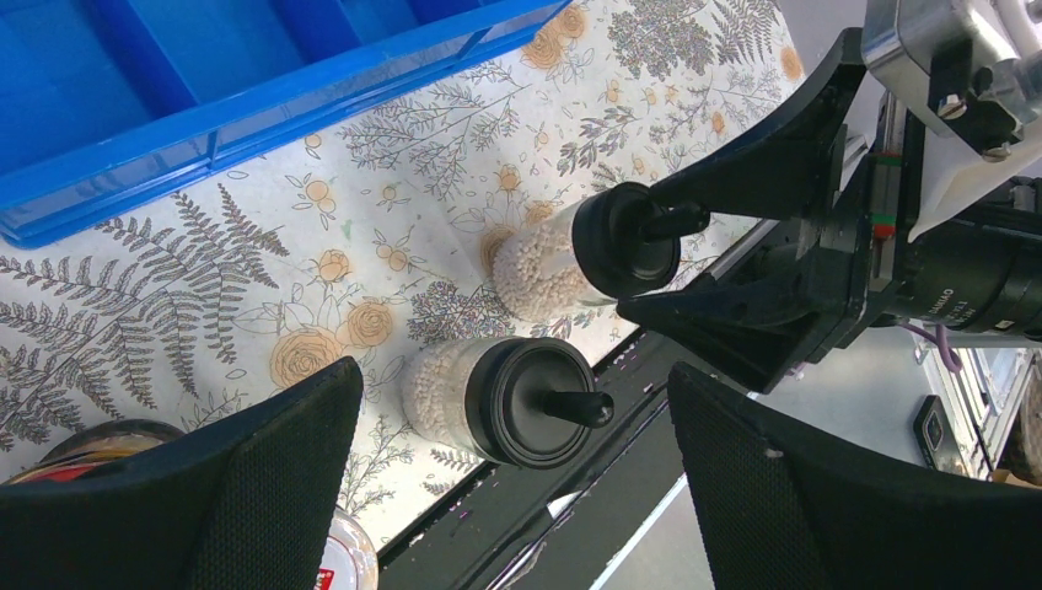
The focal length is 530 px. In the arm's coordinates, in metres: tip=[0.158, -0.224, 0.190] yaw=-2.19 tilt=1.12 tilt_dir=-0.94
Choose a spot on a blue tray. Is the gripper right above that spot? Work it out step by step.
Blue tray: pixel (157, 89)
Going straight down, the gripper lands at: (342, 371)
Gap right in the picture: about -0.099 m
Gap up in the picture: about 0.131 m
Picture right, in the arm's axes = (cos(yaw), sin(yaw)) = (cos(-2.19), sin(-2.19)) = (-0.580, -0.814)
Picture up, in the arm's axes = (-sin(yaw), cos(yaw)) = (0.814, -0.580)
Move = gap right * picture right + gap up * picture up = -0.099 * (-0.580, -0.814) + 0.131 * (0.814, -0.580) = (0.164, 0.005) m
Target = tip + move = (0.158, -0.224) + (0.164, 0.005) = (0.322, -0.219) m
Length of the move = sqrt(0.164^2 + 0.005^2) = 0.164 m
Lined up (within 0.02 m)? 0.164 >= 0.02, so no
